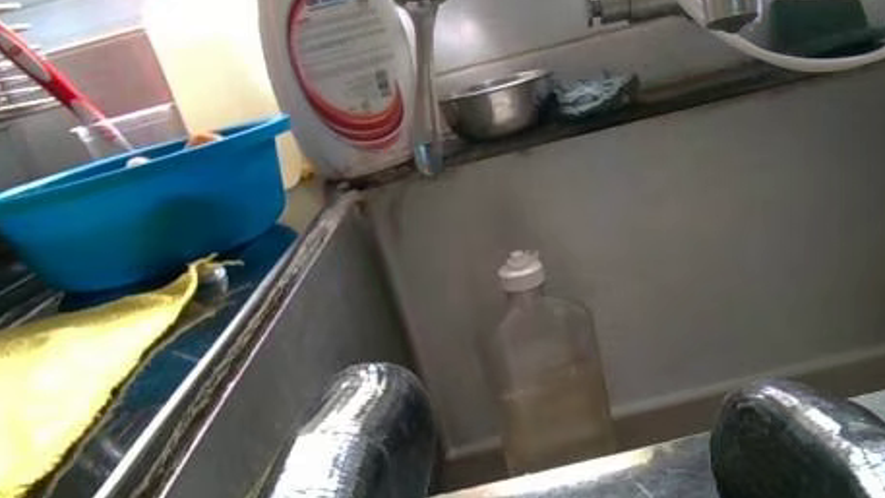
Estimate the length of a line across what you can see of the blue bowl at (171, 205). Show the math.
Physical size ≈ 13.6 cm
Edges: (19, 256), (279, 170)
Size in pixels = √((279 − 19)² + (256 − 170)²) = 274 px
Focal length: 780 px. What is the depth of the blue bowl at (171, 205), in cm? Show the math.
Depth = focal length × physical size ÷ size in pixels = 780 × 13.6 ÷ 274 = 38.7 cm
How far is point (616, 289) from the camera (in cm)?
60.1
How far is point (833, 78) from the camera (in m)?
0.541
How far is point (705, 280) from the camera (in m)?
0.602
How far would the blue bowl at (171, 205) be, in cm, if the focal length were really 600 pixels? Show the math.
Depth = focal length × physical size ÷ size in pixels = 600 × 13.6 ÷ 274 = 29.8 cm
